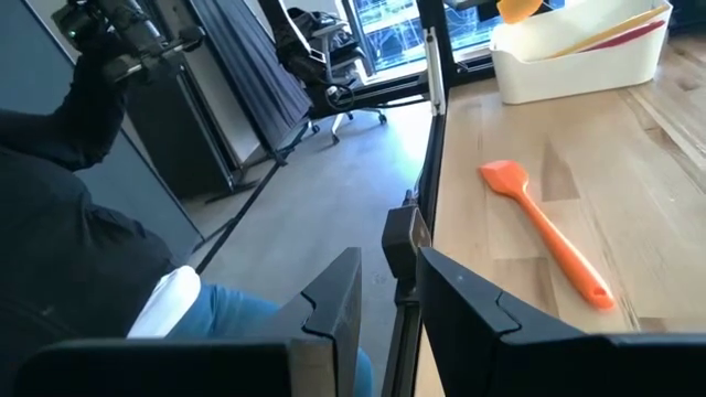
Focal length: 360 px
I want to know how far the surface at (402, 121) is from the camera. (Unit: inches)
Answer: around 104.5 in
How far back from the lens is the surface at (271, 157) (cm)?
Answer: around 298.3 cm
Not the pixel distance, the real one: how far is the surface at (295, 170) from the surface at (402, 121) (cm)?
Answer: around 87.2 cm
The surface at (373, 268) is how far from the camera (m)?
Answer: around 1.499 m
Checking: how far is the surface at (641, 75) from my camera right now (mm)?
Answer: around 433 mm
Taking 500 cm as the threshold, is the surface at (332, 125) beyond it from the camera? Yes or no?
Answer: no
